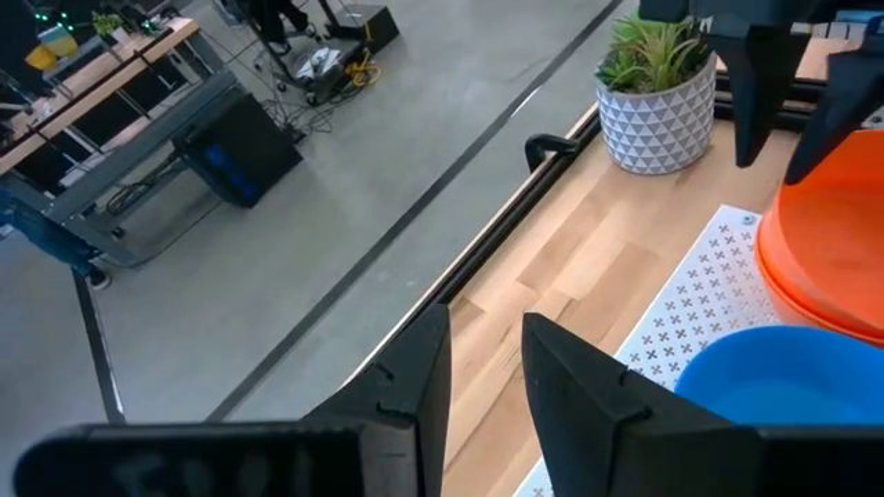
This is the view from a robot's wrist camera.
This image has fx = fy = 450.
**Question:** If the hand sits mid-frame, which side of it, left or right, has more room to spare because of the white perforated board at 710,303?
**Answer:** Left.

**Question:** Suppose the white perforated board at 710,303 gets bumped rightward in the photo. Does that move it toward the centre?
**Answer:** No.

